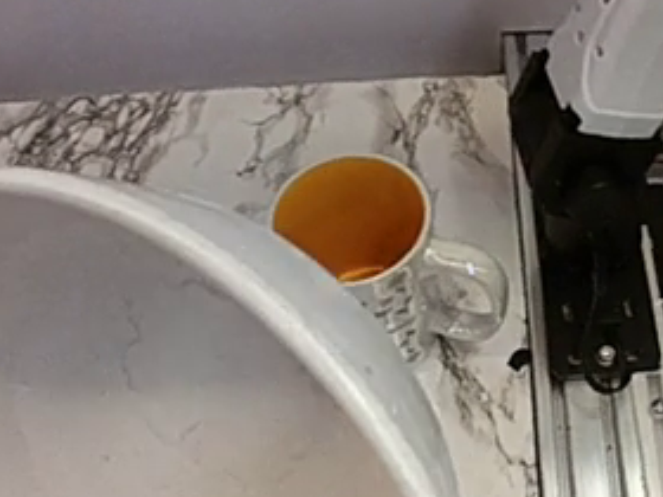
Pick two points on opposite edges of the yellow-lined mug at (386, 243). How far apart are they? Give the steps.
Physical span ≈ 14.4 cm
Edges: (311, 169), (485, 340)
Apparent span = sqrt((485 - 311)^2 + (340 - 169)^2) = 244 px
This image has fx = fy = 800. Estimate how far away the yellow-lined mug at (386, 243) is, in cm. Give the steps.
Distance from the camera = focal length * physical span / apparent span = 800 * 14.4 / 244 = 47.2 cm
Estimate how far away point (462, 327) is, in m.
0.462
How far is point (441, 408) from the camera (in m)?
0.462
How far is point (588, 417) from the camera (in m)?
0.453
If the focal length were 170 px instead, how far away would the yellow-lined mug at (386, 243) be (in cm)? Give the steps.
Distance from the camera = focal length * physical span / apparent span = 170 * 14.4 / 244 = 10.0 cm
